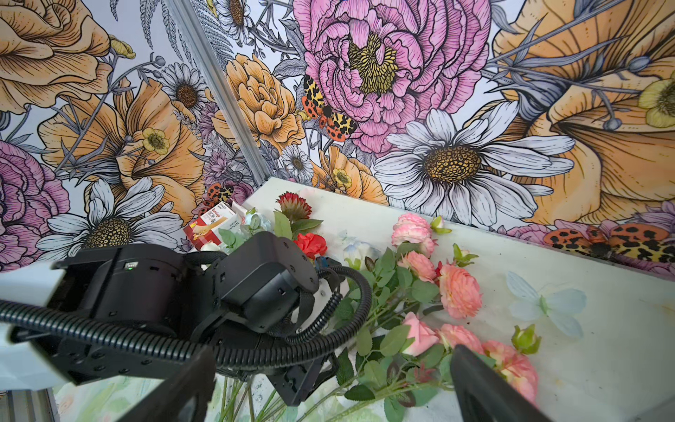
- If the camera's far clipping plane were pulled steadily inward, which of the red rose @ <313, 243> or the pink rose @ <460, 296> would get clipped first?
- The red rose.
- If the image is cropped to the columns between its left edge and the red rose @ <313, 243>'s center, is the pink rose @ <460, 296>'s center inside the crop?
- No.
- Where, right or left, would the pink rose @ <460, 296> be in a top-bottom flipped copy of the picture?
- Right.
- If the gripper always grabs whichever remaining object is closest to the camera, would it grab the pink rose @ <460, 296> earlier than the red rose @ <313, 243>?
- Yes.
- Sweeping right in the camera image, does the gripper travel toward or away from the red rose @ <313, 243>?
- Away from.
